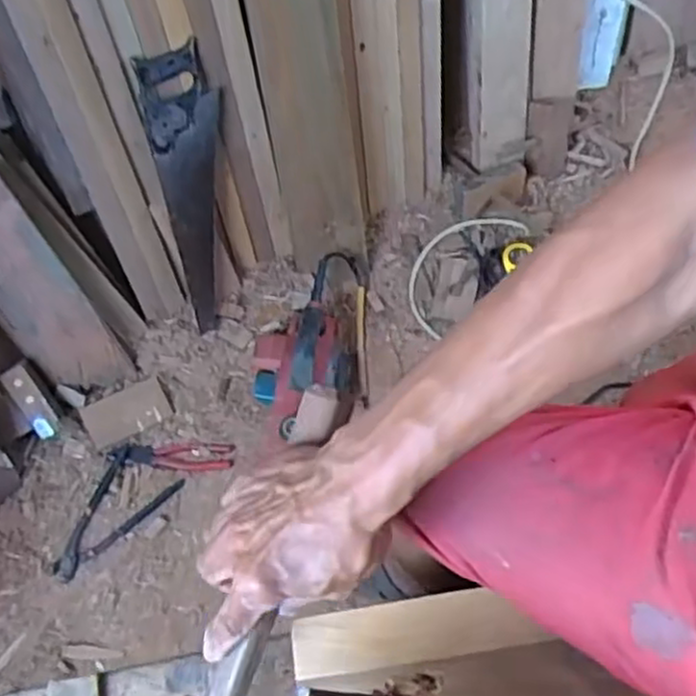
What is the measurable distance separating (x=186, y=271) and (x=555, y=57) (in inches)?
29.24

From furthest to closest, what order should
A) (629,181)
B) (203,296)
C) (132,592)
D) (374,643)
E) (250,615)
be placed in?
1. (203,296)
2. (132,592)
3. (374,643)
4. (250,615)
5. (629,181)

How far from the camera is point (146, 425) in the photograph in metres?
1.208

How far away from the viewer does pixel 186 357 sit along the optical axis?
126.2 cm

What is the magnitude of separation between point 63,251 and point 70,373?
19.3cm

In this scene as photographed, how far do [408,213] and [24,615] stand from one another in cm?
89.3

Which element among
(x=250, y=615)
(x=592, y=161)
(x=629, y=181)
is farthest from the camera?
(x=592, y=161)

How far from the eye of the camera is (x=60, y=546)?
111.1cm

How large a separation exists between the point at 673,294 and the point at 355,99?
0.900 m

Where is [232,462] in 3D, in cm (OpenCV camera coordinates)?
(-18.4, 18.2, 119.8)

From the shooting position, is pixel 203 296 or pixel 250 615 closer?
pixel 250 615

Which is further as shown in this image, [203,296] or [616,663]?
[203,296]

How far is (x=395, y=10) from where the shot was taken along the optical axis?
1113mm

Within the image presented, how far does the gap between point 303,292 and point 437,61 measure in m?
0.442

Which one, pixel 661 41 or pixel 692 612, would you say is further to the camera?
pixel 661 41

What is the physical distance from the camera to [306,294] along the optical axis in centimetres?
132.8

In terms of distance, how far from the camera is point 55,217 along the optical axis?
1166 mm

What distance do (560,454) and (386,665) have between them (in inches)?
7.02

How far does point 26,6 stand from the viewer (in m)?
0.907

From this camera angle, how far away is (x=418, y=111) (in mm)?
1272

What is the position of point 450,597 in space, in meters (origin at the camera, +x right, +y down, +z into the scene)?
(0.069, 0.168, 0.507)

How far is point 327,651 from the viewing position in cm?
49.7

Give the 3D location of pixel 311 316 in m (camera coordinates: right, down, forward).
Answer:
(-0.056, -0.048, 1.169)
